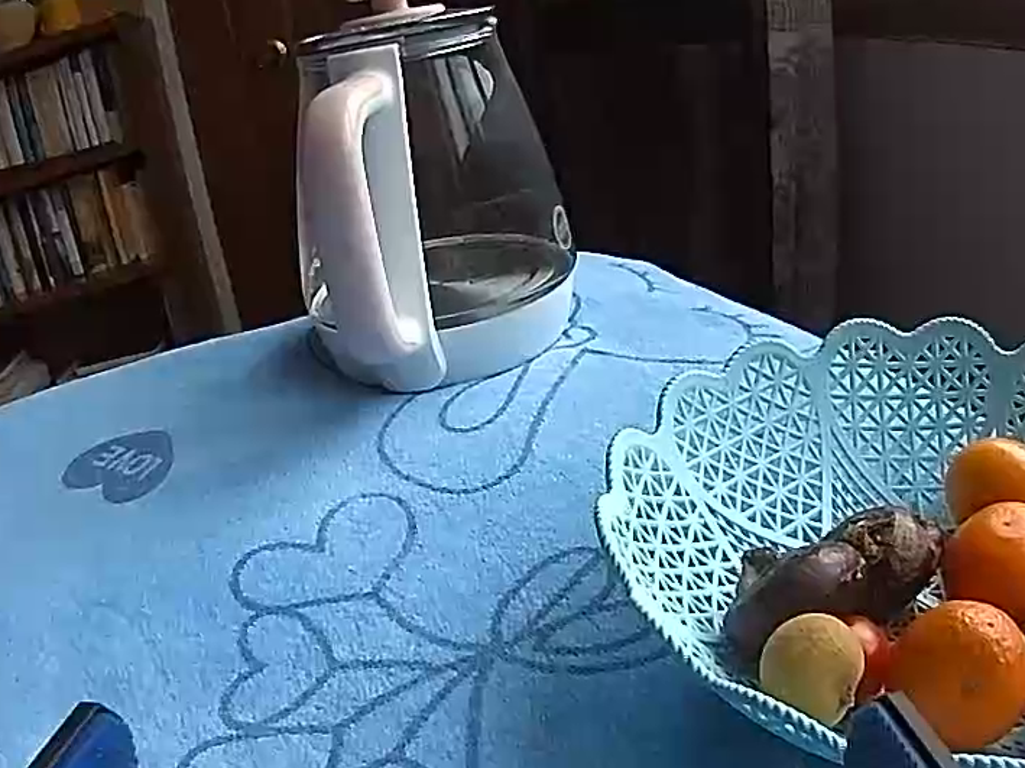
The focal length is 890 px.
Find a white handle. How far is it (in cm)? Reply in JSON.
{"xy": [334, 174], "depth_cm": 35.9}
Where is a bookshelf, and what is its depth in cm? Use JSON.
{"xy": [68, 252], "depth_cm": 174.5}
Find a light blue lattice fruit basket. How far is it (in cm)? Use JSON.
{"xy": [768, 447], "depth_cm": 30.8}
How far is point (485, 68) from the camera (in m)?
0.43
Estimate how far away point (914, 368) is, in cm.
31.1
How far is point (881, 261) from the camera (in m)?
1.11
